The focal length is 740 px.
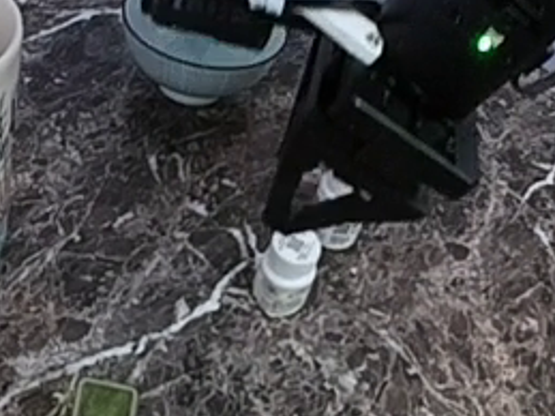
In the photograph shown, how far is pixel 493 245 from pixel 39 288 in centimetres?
29.3

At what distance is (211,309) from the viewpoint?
15.49 inches

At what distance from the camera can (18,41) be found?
0.291 m

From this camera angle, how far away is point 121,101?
488 millimetres

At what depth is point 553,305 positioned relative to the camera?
457mm

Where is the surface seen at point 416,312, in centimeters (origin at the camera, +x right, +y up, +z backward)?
(8.2, -6.1, -42.7)

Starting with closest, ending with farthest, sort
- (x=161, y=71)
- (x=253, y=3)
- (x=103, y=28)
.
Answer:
1. (x=253, y=3)
2. (x=161, y=71)
3. (x=103, y=28)

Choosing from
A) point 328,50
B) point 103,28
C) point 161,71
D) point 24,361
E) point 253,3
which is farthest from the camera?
point 103,28

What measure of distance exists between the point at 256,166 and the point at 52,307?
0.554 feet

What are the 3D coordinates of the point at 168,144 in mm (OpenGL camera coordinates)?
(-71, 41, -471)

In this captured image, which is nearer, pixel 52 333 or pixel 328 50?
pixel 328 50

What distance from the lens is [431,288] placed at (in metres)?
0.443

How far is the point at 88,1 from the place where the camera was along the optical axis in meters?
0.562

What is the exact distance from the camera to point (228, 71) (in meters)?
0.446

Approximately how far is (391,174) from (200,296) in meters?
0.161

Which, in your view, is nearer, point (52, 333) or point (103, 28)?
point (52, 333)

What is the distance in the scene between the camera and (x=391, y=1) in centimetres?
27.0

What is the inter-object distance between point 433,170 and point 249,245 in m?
0.185

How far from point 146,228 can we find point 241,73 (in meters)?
0.113

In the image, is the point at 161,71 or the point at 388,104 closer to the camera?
the point at 388,104

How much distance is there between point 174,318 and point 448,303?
0.167 m

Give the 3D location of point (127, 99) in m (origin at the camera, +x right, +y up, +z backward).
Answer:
(-0.102, 0.073, -0.491)

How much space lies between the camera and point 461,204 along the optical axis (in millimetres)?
502
